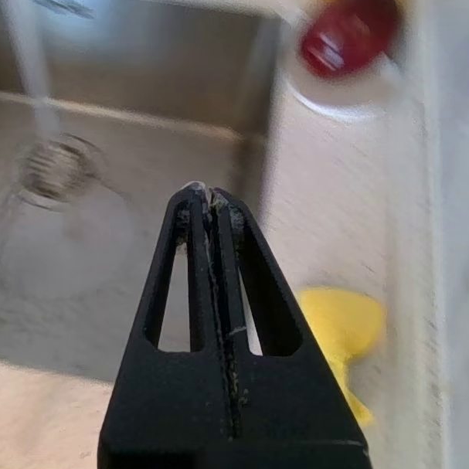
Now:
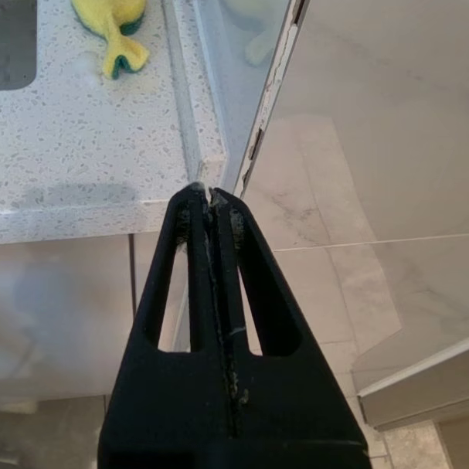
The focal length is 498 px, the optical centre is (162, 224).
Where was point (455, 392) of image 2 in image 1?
out of view
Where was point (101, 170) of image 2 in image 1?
out of view
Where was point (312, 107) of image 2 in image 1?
out of view
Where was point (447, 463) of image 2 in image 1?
out of view
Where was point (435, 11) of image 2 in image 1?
out of view
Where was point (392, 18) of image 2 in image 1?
out of view
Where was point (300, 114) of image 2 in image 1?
out of view
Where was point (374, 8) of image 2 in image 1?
out of view
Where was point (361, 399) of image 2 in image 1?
out of view
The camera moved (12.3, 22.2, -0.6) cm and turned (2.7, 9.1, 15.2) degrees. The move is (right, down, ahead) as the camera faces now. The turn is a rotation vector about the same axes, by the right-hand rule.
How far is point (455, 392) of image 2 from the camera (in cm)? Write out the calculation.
Match in image 1: out of view, so can't triangulate
Depth: about 82.0 cm
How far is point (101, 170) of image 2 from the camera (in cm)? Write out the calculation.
Match in image 1: out of view, so can't triangulate
Depth: about 30.7 cm
